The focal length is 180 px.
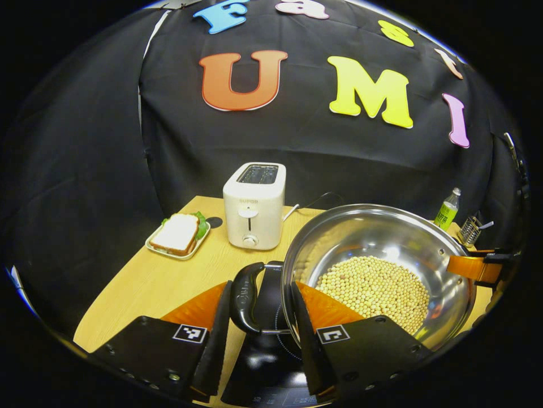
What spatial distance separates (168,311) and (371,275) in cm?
32.0

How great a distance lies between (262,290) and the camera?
9.78 inches

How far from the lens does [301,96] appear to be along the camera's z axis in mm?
492

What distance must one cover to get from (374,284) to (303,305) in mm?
153

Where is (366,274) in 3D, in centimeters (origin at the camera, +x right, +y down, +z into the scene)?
(12.9, 10.7, 20.2)

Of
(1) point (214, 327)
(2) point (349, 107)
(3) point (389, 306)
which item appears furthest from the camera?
(2) point (349, 107)

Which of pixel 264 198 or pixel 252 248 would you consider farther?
pixel 252 248

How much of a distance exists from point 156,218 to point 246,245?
505 millimetres

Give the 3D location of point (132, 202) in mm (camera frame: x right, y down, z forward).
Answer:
(-521, -9, 530)

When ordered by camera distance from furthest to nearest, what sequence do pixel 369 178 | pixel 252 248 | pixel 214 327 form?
pixel 369 178 > pixel 252 248 > pixel 214 327

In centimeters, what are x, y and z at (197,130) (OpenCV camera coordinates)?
(-25.8, -29.7, 55.1)

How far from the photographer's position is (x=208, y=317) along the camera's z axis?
0.081 metres

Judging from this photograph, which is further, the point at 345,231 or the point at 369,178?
the point at 369,178

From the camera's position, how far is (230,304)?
0.110 meters

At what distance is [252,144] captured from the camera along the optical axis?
0.580 metres

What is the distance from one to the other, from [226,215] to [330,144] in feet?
1.431

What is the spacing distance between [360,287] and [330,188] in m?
0.484

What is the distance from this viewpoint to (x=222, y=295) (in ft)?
0.369

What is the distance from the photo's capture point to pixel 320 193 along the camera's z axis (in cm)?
63.8

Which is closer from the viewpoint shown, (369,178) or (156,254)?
(156,254)

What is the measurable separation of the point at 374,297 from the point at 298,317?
148 mm

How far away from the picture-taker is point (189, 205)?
0.538 metres

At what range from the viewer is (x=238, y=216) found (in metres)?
0.338
